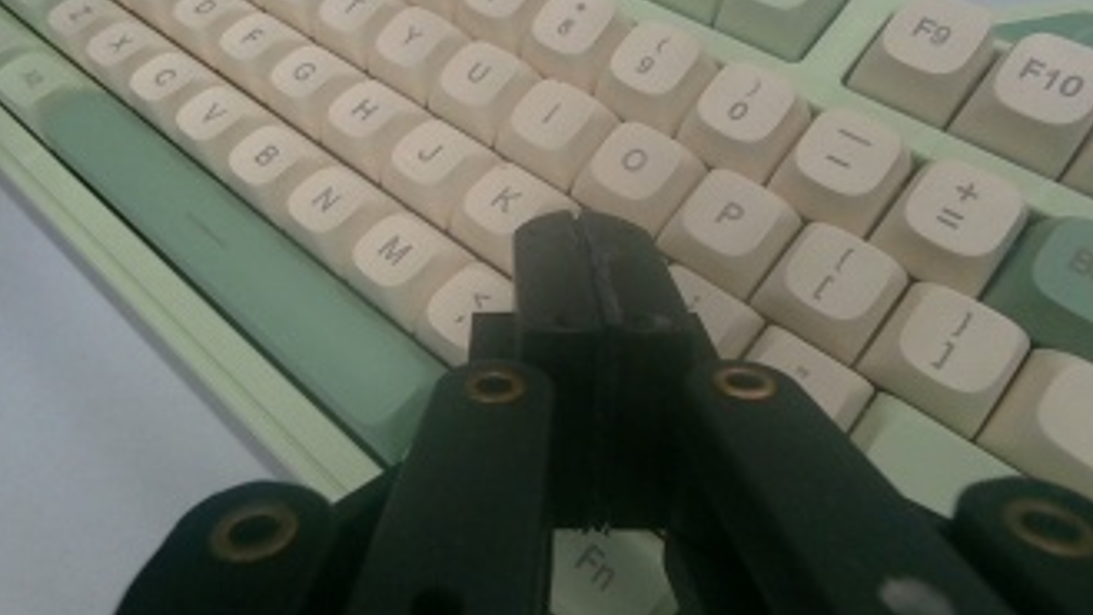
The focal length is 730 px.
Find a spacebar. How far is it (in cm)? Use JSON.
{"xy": [350, 357], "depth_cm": 12.1}
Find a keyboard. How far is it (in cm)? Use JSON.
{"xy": [287, 78], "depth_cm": 15.0}
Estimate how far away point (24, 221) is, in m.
0.184
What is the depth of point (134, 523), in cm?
14.2
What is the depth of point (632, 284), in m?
0.086
